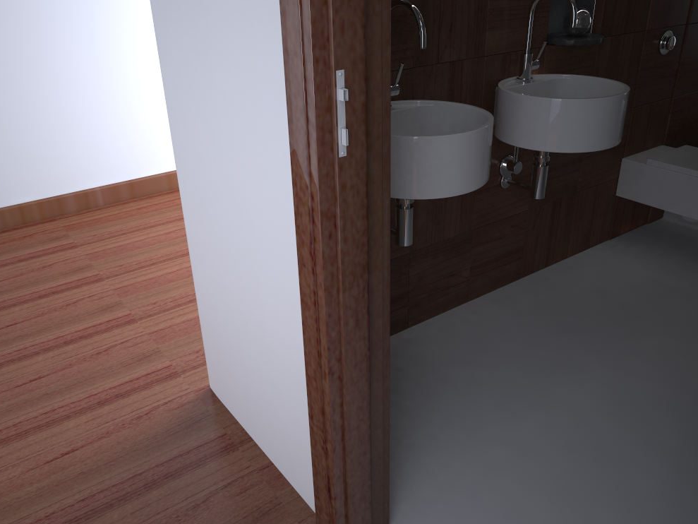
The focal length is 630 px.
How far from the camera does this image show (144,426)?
191 cm

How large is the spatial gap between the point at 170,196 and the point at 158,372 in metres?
1.76

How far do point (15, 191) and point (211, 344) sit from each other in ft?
6.63

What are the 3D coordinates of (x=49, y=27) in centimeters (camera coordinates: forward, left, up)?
(312, 149, 117)

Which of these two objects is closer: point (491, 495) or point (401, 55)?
point (491, 495)

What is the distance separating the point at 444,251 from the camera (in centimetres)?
233

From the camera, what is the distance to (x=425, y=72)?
1.96 m

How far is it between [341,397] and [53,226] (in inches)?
104

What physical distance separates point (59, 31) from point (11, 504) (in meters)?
2.41

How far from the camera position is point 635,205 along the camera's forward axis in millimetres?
3028

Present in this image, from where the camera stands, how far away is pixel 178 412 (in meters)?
1.96

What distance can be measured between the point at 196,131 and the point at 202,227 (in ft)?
0.90

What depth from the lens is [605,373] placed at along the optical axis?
2085 mm

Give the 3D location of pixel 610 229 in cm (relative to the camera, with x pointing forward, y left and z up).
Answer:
(298, -125, 15)

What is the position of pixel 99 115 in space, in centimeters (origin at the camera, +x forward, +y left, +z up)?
(341, 136, 80)

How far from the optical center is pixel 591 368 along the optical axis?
211 cm

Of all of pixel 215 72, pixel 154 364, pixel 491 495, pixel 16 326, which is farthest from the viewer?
pixel 16 326

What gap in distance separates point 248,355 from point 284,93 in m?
0.79

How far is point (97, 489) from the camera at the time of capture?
5.55 ft

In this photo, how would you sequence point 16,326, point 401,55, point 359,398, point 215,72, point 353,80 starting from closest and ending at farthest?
point 353,80 → point 359,398 → point 215,72 → point 401,55 → point 16,326

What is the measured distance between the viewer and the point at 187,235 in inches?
71.2

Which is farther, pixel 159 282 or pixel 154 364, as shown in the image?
pixel 159 282

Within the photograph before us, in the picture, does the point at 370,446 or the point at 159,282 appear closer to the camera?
the point at 370,446
